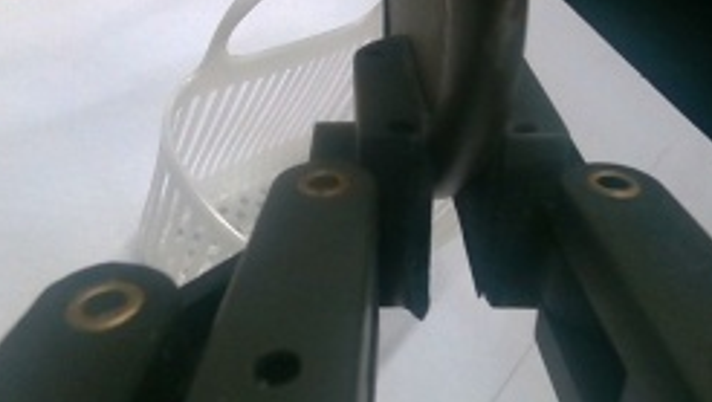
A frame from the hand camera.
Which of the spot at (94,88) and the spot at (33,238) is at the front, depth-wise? spot at (33,238)
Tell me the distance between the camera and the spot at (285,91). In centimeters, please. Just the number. 25.5
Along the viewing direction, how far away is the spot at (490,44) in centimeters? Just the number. 7.2
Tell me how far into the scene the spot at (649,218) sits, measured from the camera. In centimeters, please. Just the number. 7.2
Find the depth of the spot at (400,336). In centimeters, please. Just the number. 29.5
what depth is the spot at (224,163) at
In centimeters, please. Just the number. 28.5
